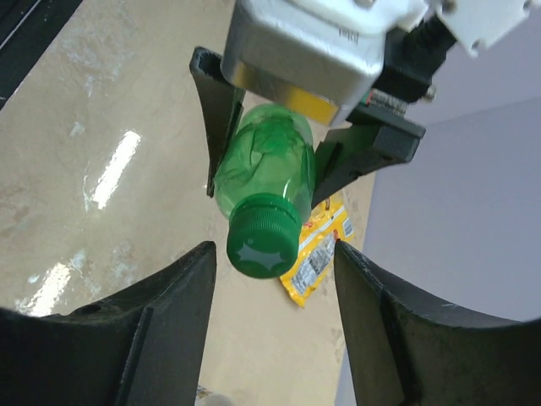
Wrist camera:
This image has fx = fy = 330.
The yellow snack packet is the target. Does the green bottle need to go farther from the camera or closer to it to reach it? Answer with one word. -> farther
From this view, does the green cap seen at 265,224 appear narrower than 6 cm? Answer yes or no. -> yes
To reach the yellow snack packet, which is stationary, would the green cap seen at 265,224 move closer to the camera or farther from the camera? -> farther
